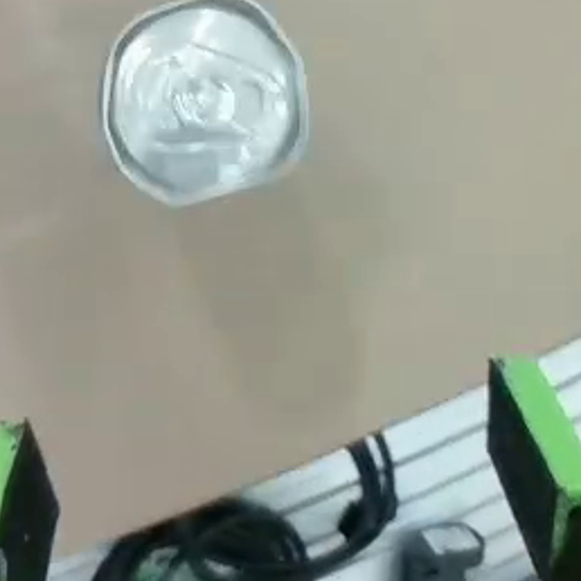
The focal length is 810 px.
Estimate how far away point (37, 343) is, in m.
0.335
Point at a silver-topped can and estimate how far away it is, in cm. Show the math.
Position in the image: (203, 91)
Endpoints: (104, 124), (302, 70)
Size in pixels = sqrt((302 - 104)^2 + (124 - 70)^2) = 205 px
Real size ≈ 5.0 cm
Distance from the camera = focal length * real size / size in pixels = 810 * 5.0 / 205 = 19.8 cm
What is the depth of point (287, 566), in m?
0.485
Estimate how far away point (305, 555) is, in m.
0.496
